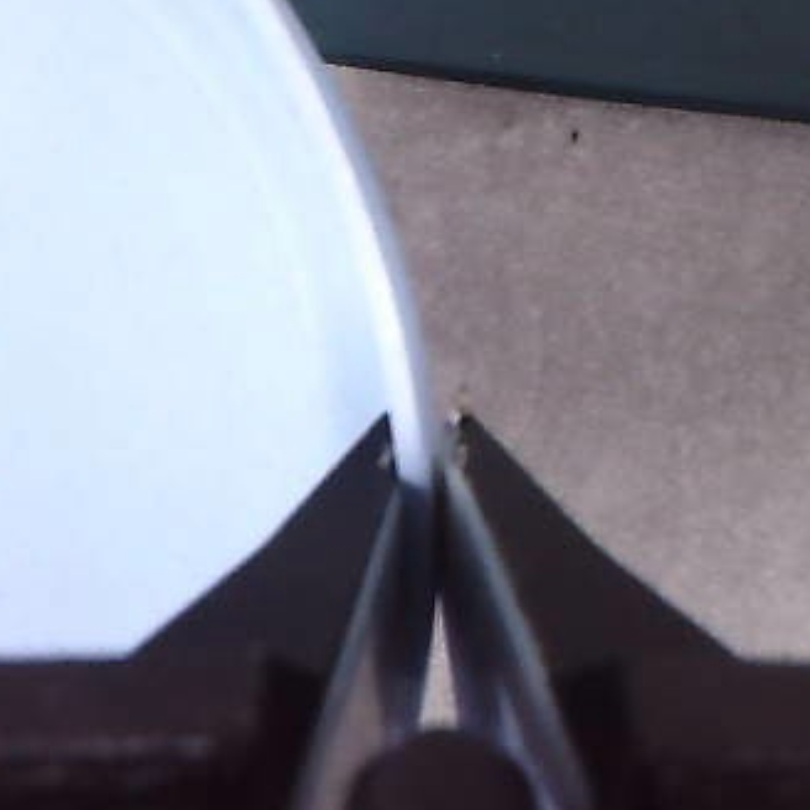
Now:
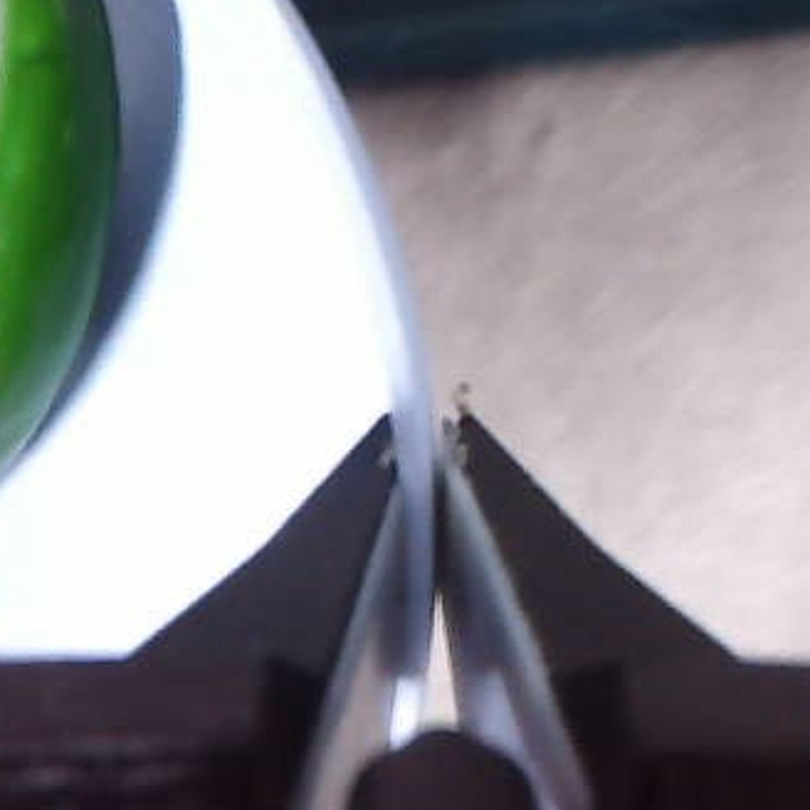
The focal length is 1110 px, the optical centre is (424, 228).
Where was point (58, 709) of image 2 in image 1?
on the gripper
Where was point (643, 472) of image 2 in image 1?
[579, 363]
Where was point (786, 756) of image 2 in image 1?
on the gripper
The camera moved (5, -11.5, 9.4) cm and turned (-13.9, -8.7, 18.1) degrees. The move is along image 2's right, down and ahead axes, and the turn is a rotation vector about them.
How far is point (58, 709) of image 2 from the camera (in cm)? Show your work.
Same point in image 1: it moves with the camera, so can't triangulate
Estimated depth ≈ 5.5 cm
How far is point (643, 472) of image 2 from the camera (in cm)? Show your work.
Same point in image 1: (579, 363)
Lens distortion: small
Corrected for the turn = (579, 363) rotated by (13.9, 8.7, -18.1) degrees = (748, 12)
Parallax in y = 12 − 472 = -460 px
Pixels from centre = 12 − 228 = -216 px
Depth = (focal length × move down − pixels from centre × move ahead) / parallax = (1110 × (-11.5) − (-216) × 9.4) / (-460) = (-12765 − (-2030.4)) / (-460) = -10734.6 / (-460) = 23.3 cm
